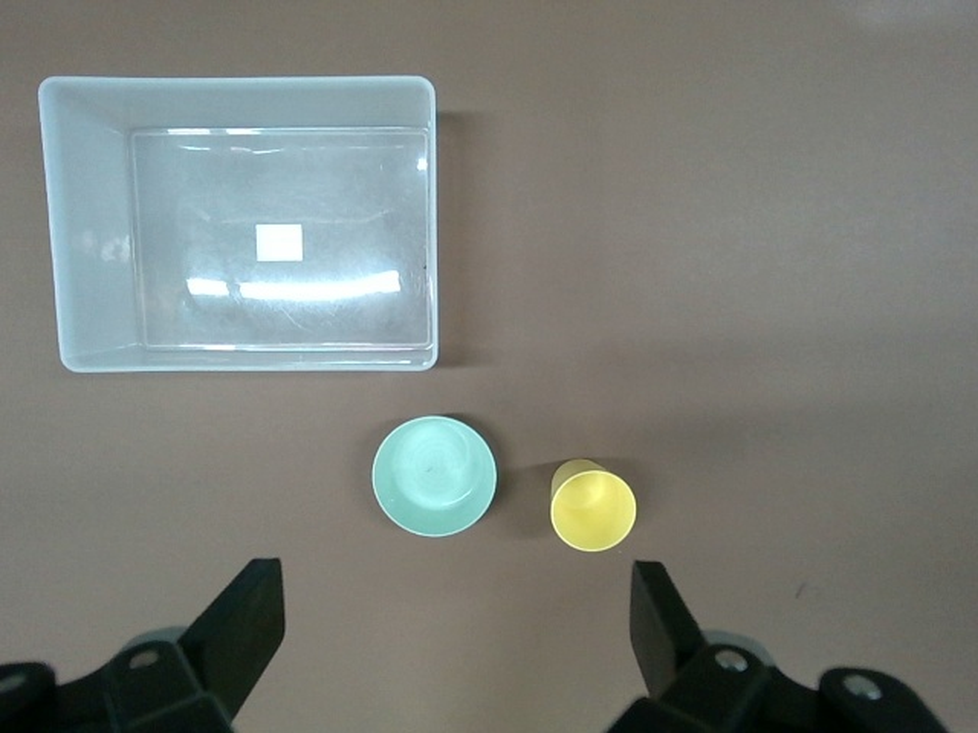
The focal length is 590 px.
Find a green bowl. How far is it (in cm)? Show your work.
Location: (433, 464)
Edges: (373, 476), (495, 476)
Apparent span = 495 − 373 = 122 px
Real span ≈ 12.2 cm
Distance from the camera = focal length × real span ÷ apparent span = 590 × 12.2 ÷ 122 = 59.0 cm
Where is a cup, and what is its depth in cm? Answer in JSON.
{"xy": [592, 504], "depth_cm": 60.8}
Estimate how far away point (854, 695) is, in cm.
9.3
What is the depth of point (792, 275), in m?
0.597
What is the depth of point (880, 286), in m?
0.600
